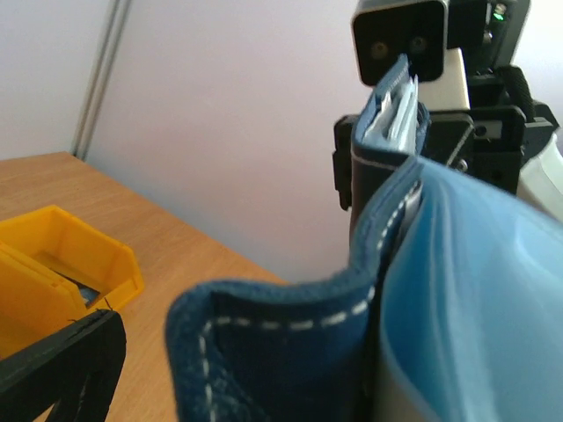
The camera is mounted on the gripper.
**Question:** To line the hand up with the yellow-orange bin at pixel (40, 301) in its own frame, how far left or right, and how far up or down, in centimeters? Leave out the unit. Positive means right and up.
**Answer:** -28.0, -19.6

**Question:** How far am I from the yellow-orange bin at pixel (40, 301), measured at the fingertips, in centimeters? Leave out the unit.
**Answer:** 41.2

